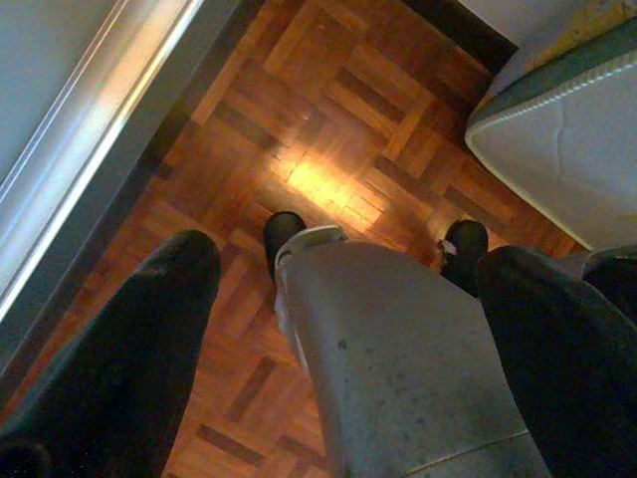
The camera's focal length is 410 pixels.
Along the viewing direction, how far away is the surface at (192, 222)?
about 587 millimeters
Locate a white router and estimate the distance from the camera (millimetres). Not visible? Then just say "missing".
missing
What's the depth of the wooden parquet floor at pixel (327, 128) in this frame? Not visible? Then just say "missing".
about 601 millimeters
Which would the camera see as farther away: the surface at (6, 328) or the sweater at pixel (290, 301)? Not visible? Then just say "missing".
missing
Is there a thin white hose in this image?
nope
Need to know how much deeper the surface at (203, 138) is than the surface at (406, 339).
about 455 millimeters
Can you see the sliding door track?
yep
